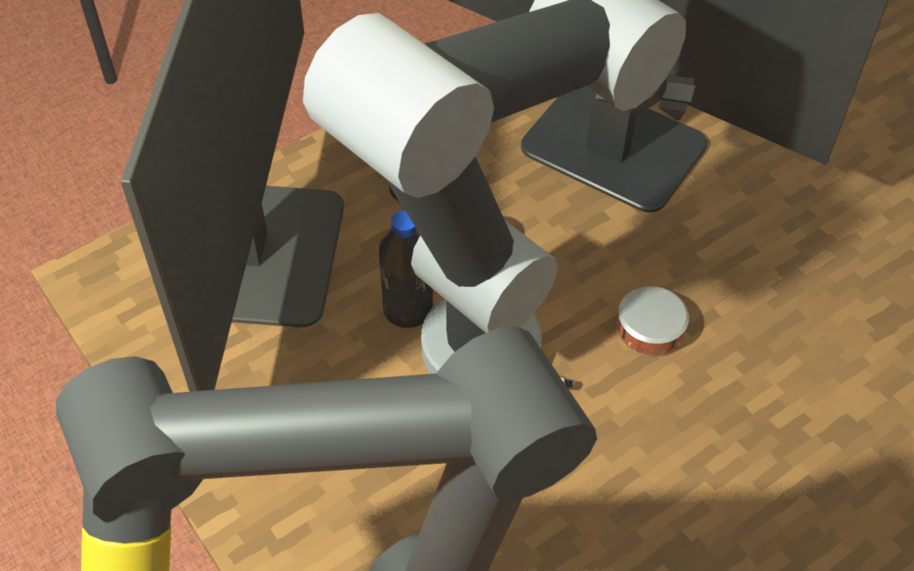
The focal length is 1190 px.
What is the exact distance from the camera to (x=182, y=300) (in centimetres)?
113.8

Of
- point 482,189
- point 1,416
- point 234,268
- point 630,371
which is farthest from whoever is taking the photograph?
point 1,416

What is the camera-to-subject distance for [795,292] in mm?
1502

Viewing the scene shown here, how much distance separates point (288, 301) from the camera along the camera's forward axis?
1477 millimetres

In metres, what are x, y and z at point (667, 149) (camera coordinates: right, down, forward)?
(0.288, -0.186, 1.635)

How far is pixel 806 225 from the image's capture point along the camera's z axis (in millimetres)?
1568

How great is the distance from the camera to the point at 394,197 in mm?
1583

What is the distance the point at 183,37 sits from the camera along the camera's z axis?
107.8cm

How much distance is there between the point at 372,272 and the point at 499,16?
389mm

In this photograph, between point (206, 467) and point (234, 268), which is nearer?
point (206, 467)

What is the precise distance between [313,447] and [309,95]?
0.307m

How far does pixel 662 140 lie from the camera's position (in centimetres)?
164.6

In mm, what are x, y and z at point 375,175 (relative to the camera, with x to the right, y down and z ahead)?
(-111, -149, 1616)

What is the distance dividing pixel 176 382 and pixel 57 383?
924mm

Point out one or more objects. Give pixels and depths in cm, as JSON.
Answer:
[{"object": "can", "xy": [652, 320], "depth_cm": 143.2}]

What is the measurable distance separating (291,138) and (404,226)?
134.0 cm

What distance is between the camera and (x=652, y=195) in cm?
158.4

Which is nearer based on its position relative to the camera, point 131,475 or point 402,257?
point 131,475
